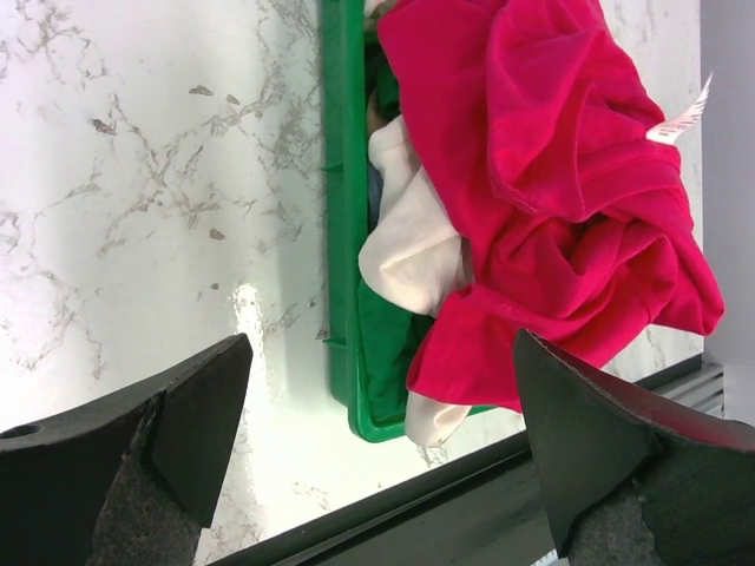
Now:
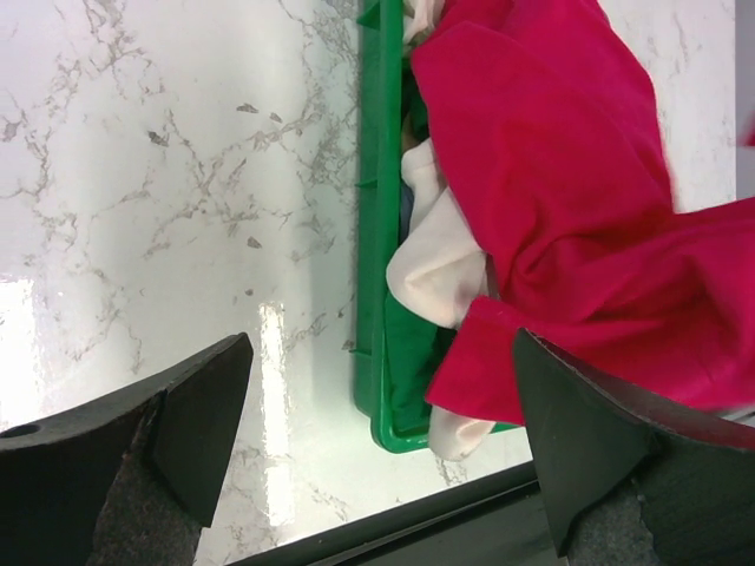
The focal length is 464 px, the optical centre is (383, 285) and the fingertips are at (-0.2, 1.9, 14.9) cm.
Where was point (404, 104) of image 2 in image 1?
[368, 81]
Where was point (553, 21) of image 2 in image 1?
out of view
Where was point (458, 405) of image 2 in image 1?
[439, 393]
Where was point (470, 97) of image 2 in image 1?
[439, 71]
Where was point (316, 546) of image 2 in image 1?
[299, 537]
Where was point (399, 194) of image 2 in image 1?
[367, 177]
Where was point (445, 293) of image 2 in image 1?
[420, 279]
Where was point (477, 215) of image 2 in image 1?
[452, 197]
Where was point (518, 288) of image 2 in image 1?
[496, 273]
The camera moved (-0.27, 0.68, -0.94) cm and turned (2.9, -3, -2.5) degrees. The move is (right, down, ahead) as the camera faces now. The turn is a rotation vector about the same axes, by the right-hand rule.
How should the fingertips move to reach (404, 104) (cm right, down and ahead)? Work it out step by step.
In image 1: (368, 81)
Lens distortion: small
Without the rotation = (368, 81) rotated by (-2.9, 3, 2.5) degrees = (401, 108)
Shift in y = 108 - 104 = 4 px, too small to triangulate
Depth by eye: about 31.9 cm
Right of the camera = (x - centre x) * depth / focal length = (404 - 383) * 31.9 / 464 = 1.4 cm
Down from the camera = (y - centre y) * depth / focal length = (104 - 285) * 31.9 / 464 = -12.4 cm
From the fingertips = (right, down, depth) - fingertips = (1.4, -12.4, 31.9) - (-0.2, 1.9, 14.9) = (1.6, -14.3, 17.0) cm
If I closed now, would that point be between the fingertips? no
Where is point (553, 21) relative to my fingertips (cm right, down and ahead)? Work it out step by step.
In image 1: out of view, so can't triangulate
Depth by eye: about 27.7 cm
Right of the camera: about 10.3 cm
Down from the camera: about -16.0 cm
From the fingertips = (right, down, depth) - fingertips = (10.3, -16.0, 27.7) - (-0.2, 1.9, 14.9) = (10.5, -17.9, 12.8) cm
If I closed now, would that point be between the fingertips? no
